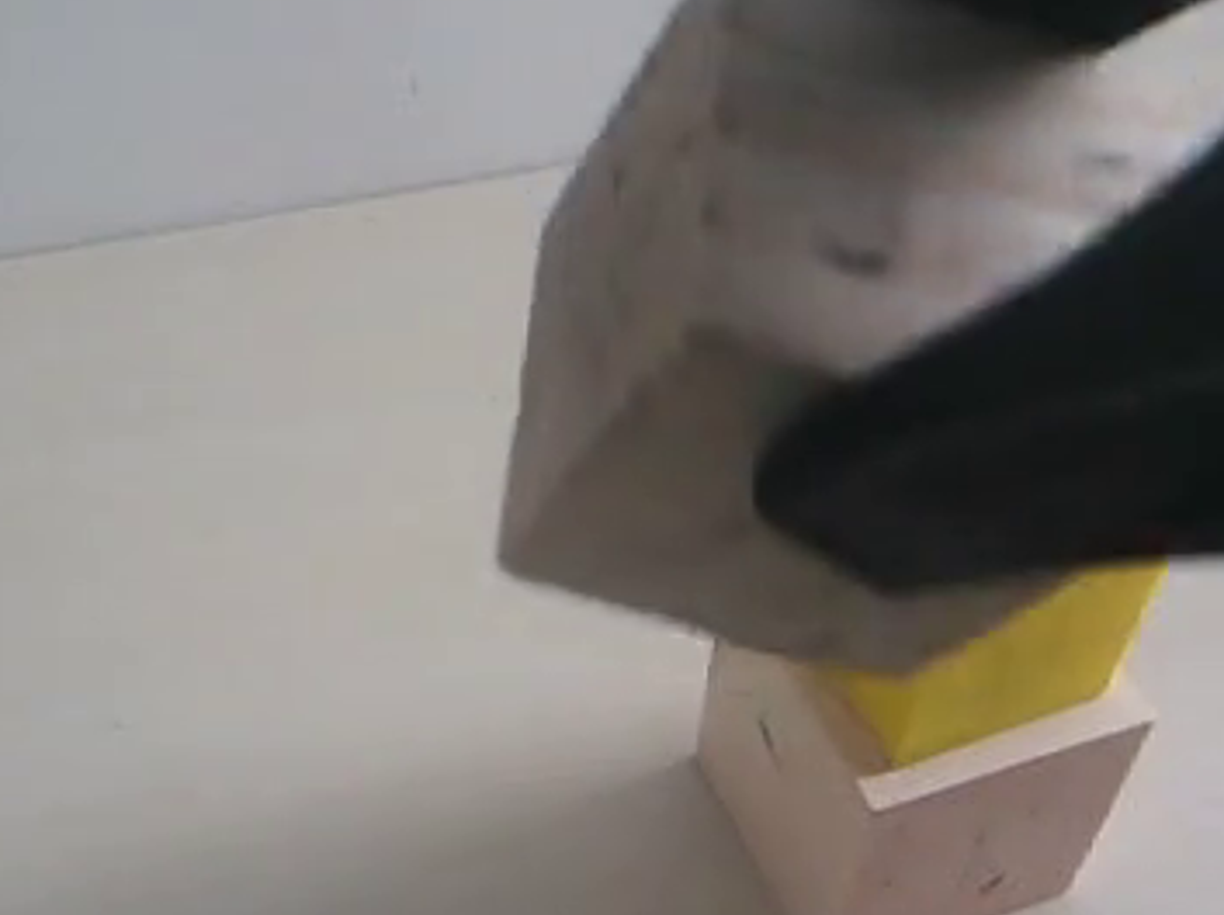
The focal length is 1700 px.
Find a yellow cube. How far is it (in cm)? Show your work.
Location: (1052, 660)
Opposite edges: (865, 720), (1138, 618)
Span in the image = sqrt((1138 - 865)**2 + (720 - 618)**2) = 291 px
Real span ~ 6.5 cm
Distance from the camera = focal length * real span / span in the image = 1700 * 6.5 / 291 = 38.0 cm
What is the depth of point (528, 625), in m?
0.53
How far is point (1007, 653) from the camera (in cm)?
37.9
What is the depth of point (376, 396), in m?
0.59
